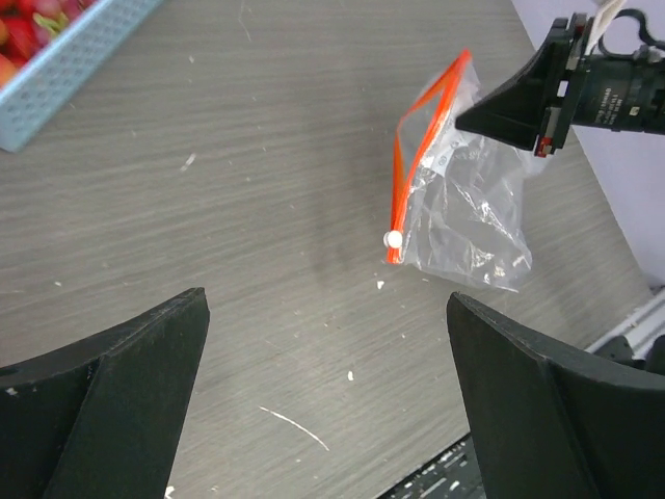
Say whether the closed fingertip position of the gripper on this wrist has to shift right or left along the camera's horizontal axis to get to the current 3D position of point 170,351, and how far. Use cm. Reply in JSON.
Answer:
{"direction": "left", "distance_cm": 4.3}

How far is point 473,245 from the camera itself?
0.53 metres

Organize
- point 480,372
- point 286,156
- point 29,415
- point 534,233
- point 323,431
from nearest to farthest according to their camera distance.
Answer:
1. point 29,415
2. point 480,372
3. point 323,431
4. point 286,156
5. point 534,233

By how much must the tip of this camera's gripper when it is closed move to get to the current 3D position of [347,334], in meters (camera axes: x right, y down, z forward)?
(0.017, 0.070, 0.279)

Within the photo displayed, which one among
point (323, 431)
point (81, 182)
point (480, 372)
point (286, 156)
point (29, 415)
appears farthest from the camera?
point (286, 156)

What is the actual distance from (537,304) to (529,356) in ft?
1.76

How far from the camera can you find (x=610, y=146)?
73.1 cm

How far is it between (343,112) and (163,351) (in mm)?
450

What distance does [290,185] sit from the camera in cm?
44.7

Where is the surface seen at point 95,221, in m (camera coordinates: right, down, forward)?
(-0.208, -0.026, 0.354)

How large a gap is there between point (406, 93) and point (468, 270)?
10.23 inches

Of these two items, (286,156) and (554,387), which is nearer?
(554,387)

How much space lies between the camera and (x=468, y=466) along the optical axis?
44.7 centimetres

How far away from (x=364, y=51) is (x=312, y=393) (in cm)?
44.4

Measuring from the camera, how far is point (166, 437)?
0.368 feet

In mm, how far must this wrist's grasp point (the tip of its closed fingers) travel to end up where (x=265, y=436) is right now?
270

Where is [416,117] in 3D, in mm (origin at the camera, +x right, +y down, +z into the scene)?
(86, -139, 423)

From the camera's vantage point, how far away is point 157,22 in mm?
432

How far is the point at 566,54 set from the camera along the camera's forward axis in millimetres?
312

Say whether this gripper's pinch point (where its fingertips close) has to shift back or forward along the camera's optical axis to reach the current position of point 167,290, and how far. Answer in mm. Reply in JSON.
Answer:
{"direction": "forward", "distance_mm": 215}

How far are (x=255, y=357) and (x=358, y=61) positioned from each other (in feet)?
1.32

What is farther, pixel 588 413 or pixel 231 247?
pixel 231 247

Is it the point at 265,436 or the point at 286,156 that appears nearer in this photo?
the point at 265,436

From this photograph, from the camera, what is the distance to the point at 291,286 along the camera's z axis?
1.366ft

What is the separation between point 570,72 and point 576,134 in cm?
49.5

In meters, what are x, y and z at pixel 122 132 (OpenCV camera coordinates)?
(-0.201, -0.113, 0.385)

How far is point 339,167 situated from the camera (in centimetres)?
48.2
